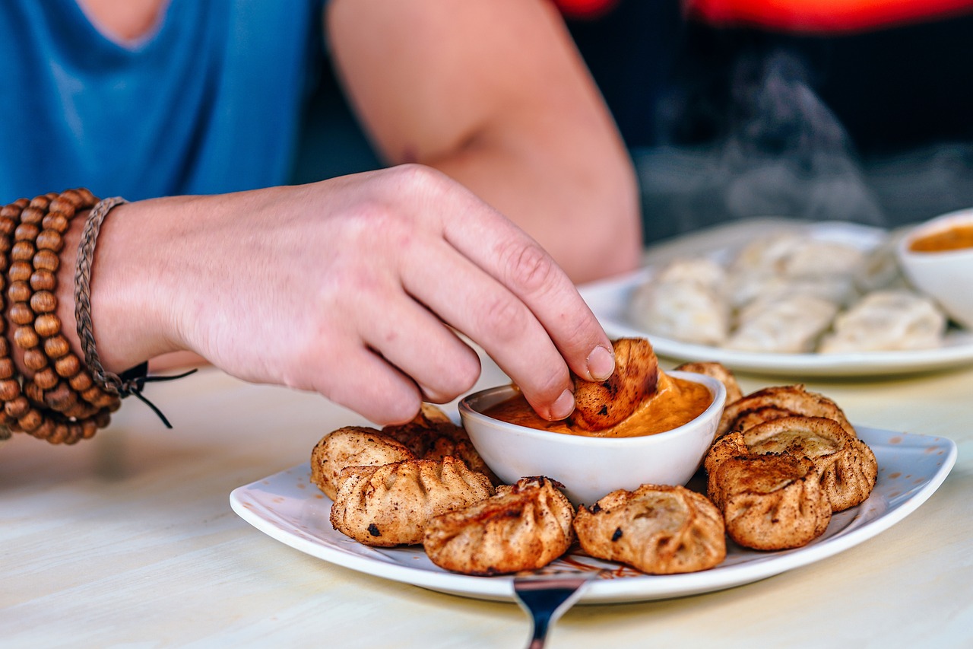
How far is the small white bowl at (591, 453) from where the picture was taken (centimetres)?
49.9 cm

distance camera the fried momo dumpling at (403, 498)
(in centimetres)
49.5 cm

Quick one: the steamed white dumpling at (886, 323) or the surface at (167, 548), which is farther out from the camera?
the steamed white dumpling at (886, 323)

the depth at the surface at (218, 53) (centimetres)?
98.6 cm

The surface at (158, 383) or the surface at (131, 133), farther from camera?
the surface at (131, 133)

The fried momo dumpling at (403, 498) is how far from the steamed white dumpling at (886, 323) (centimetres)?
34.6 cm

